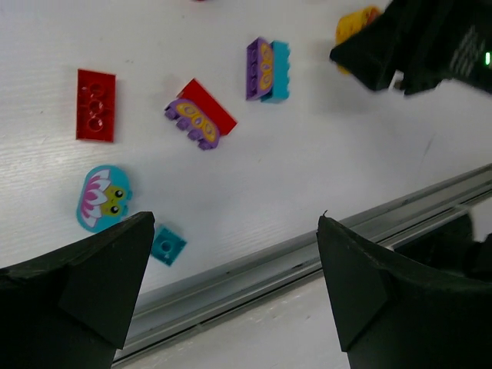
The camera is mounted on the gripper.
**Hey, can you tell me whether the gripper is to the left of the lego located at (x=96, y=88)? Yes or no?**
no

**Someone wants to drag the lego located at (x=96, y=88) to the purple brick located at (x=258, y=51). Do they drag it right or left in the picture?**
right

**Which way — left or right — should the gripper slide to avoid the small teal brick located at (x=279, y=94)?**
left

